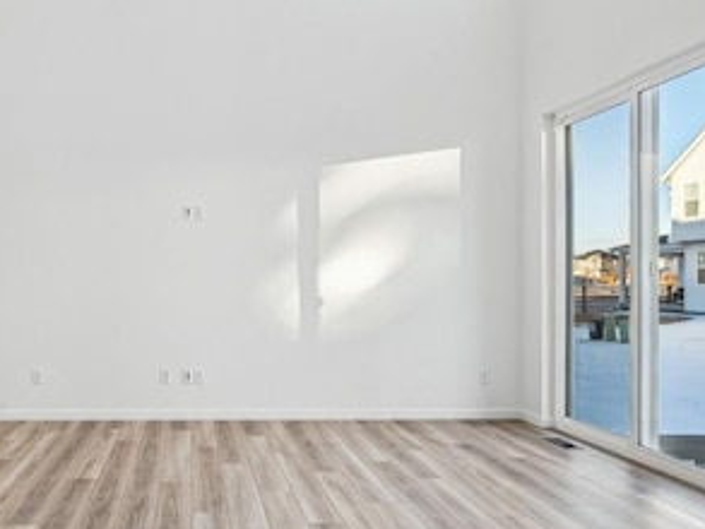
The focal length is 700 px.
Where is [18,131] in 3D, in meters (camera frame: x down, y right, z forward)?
(-1.10, -2.71, 5.32)

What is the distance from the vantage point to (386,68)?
6.02 metres

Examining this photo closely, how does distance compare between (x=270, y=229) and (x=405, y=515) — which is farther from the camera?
(x=270, y=229)

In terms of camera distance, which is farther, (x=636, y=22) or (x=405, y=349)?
(x=405, y=349)

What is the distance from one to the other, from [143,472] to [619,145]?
12.3ft

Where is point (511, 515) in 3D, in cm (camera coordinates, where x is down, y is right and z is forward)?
(120, 71, 354)

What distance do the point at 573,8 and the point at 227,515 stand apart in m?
4.30

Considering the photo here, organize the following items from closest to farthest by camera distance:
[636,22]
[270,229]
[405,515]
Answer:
1. [405,515]
2. [636,22]
3. [270,229]

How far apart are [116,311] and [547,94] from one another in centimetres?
370

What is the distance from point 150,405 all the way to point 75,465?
4.73 feet

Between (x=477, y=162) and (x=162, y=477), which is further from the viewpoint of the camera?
(x=477, y=162)

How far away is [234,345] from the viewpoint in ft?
18.4

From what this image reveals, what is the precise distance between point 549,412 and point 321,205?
2.35 m

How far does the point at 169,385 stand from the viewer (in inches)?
215

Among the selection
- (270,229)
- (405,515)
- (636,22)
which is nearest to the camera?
(405,515)

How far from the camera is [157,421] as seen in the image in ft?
17.5

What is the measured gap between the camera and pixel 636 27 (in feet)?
15.9

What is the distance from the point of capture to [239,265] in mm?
5651

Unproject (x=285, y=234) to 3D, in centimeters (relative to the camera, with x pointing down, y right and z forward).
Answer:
(-24, -58, 575)

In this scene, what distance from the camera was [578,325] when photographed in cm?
562

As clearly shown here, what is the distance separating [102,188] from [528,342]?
3616 millimetres

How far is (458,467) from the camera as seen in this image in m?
4.42

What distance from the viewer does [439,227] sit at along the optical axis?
605 cm
